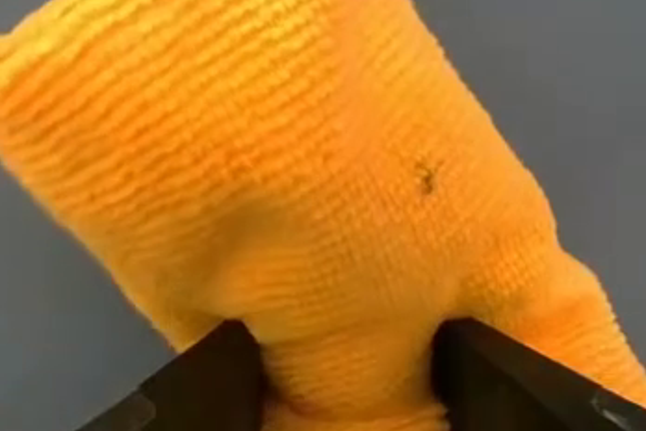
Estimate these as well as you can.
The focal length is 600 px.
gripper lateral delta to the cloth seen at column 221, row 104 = 20 millimetres to the left
